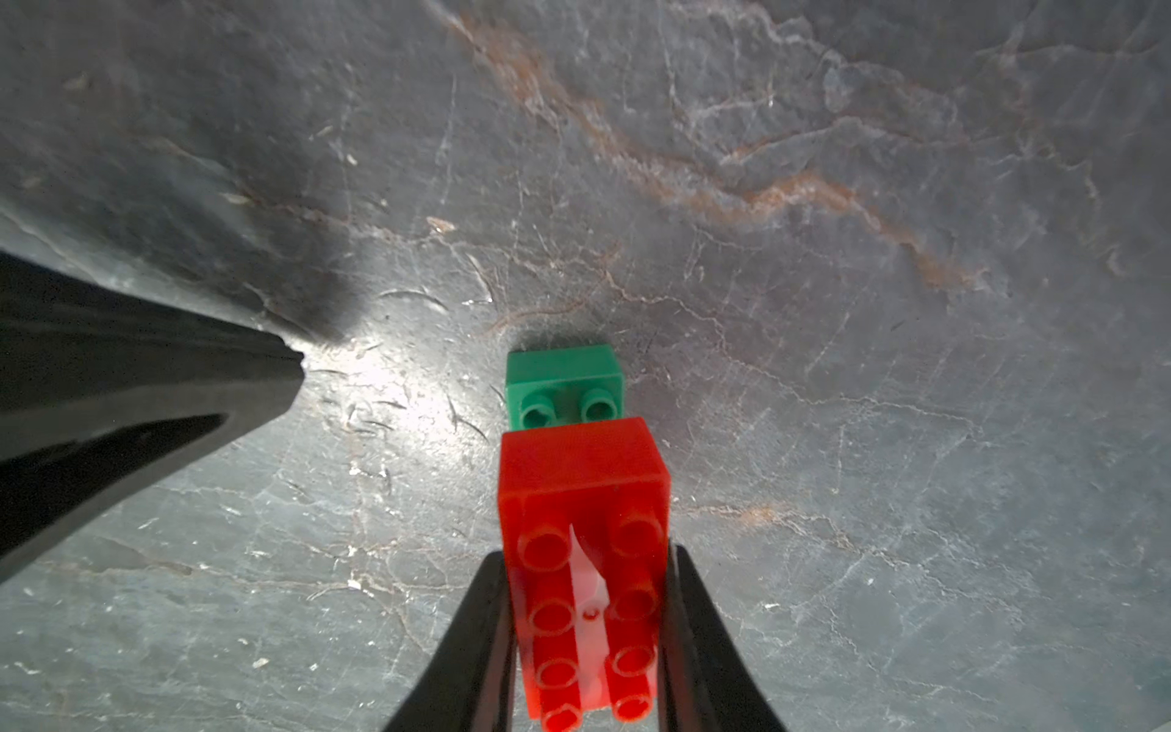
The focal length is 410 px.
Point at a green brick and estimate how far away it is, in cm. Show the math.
Position in the image: (567, 385)
Edges: (506, 391), (624, 381)
Size in the image = sqrt((624 - 506)**2 + (391 - 381)**2) = 118 px
Actual size ~ 3.1 cm
Depth = focal length * actual size / size in the image = 410 * 3.1 / 118 = 10.8 cm
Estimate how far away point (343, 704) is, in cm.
17.4
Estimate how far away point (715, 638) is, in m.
0.062
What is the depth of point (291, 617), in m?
0.150
